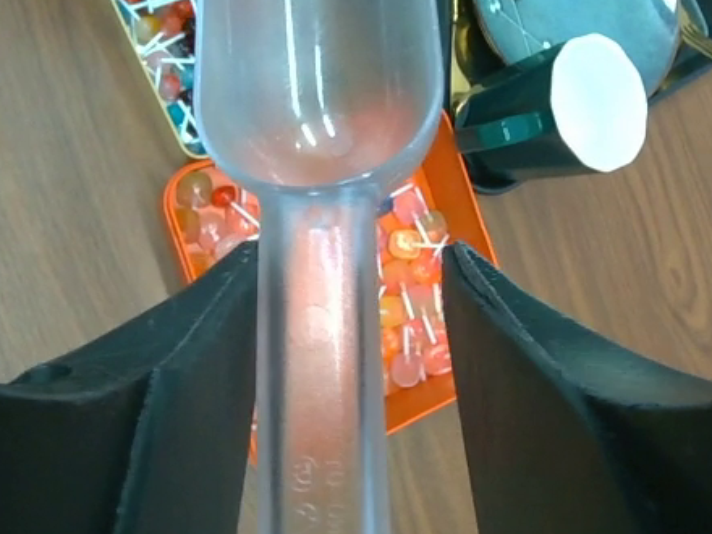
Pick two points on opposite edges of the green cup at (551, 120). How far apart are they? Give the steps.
True size ≈ 7.5 cm
Endpoints: (541, 53), (559, 174)
Size in the image = √((559 − 541)² + (174 − 53)²) = 122 px
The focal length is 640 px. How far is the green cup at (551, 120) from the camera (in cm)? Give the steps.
Depth = focal length × true size / size in the image = 640 × 7.5 / 122 = 39.3 cm
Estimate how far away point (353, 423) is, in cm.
12.7
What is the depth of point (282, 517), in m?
0.122
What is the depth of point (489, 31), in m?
0.464
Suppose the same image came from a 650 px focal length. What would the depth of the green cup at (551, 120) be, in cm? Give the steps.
Depth = focal length × true size / size in the image = 650 × 7.5 / 122 = 40.0 cm
